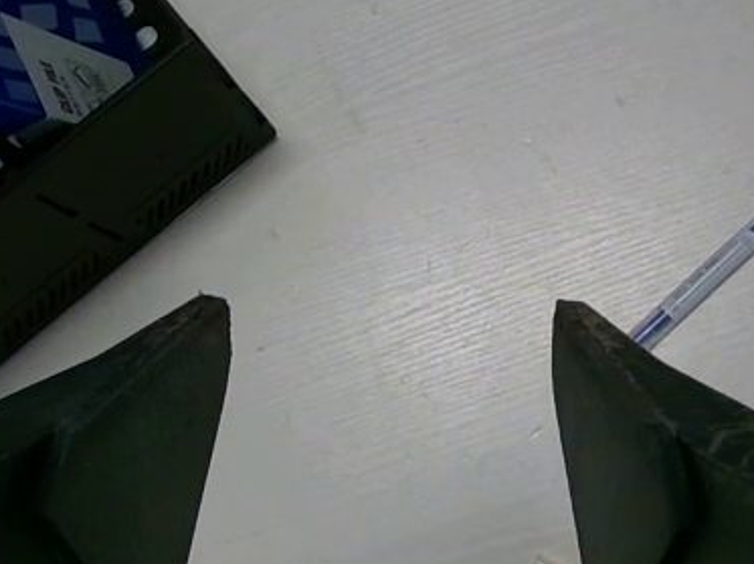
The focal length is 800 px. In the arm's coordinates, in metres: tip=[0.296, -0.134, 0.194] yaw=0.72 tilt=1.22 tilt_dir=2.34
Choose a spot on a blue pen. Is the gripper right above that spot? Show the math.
Blue pen: pixel (738, 249)
Where the gripper would land: (470, 417)
Offset right in the picture ~ 0.113 m
Offset up in the picture ~ 0.065 m
Picture right, in the arm's axes = (cos(yaw), sin(yaw)) = (cos(0.72), sin(0.72)) = (0.752, 0.659)
Picture up, in the arm's axes = (-sin(yaw), cos(yaw)) = (-0.659, 0.752)
Move = offset right * picture right + offset up * picture up = 0.113 * (0.752, 0.659) + 0.065 * (-0.659, 0.752) = (0.042, 0.123) m
Target = tip + move = (0.296, -0.134) + (0.042, 0.123) = (0.338, -0.011) m
Distance to move = sqrt(0.042**2 + 0.123**2) = 0.130 m
Lined up (within 0.02 m)? 0.130 >= 0.02, so no
